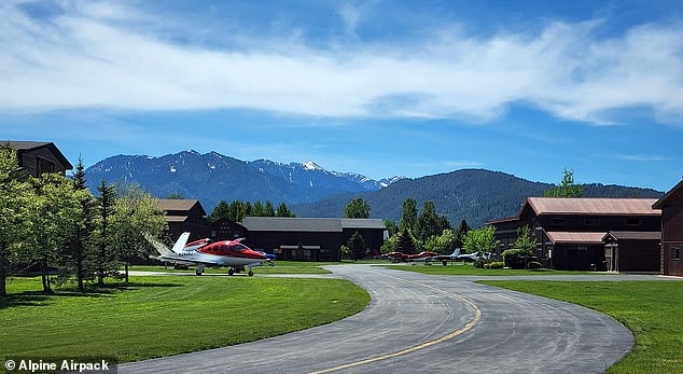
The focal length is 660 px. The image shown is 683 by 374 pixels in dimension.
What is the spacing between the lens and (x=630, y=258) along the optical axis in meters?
77.9

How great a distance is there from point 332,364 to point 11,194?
24893mm

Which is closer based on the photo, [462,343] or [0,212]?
[462,343]

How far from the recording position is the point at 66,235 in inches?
1510

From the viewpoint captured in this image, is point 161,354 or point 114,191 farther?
point 114,191

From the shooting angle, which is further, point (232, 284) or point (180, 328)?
point (232, 284)

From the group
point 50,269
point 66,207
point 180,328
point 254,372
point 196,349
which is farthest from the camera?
point 50,269

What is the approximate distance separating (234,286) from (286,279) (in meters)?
8.11

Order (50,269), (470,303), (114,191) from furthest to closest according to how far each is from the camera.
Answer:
(50,269) → (114,191) → (470,303)

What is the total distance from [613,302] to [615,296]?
368cm

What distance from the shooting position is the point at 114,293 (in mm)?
36188

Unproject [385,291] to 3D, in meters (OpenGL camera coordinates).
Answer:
(2.50, -5.98, -37.53)

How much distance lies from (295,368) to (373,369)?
162cm

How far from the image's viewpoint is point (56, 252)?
37375 millimetres

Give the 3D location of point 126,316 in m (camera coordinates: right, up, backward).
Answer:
(-7.83, -4.71, -23.91)

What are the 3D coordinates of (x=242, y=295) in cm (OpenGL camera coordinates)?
(-517, -570, -3438)

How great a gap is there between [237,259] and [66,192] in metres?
23.3

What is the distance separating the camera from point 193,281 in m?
47.1

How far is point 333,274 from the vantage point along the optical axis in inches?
2504

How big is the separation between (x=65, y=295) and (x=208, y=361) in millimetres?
23417

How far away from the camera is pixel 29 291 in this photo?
37062 mm

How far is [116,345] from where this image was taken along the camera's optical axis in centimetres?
1650

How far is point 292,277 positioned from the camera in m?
53.5
